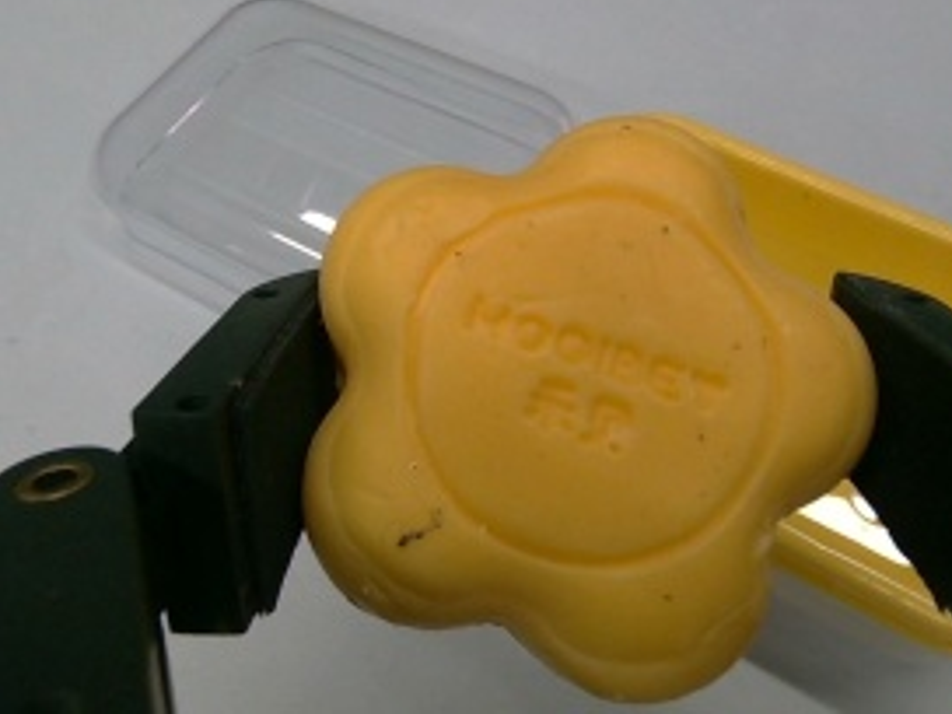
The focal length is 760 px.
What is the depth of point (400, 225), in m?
0.08
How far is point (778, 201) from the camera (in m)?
0.19
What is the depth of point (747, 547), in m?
0.07
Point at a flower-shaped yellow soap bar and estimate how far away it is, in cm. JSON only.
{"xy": [610, 393], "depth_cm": 7.1}
